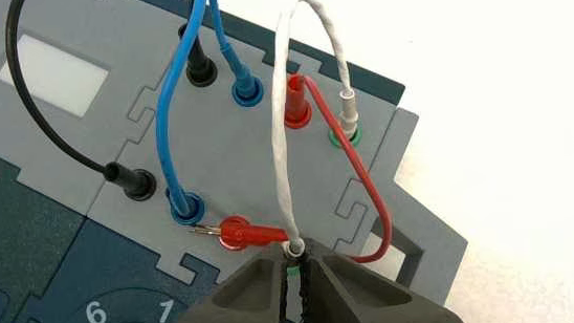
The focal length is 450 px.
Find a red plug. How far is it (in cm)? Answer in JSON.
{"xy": [241, 235], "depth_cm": 17.5}
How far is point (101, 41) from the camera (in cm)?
20.8
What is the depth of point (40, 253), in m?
0.187
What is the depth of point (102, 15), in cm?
21.1
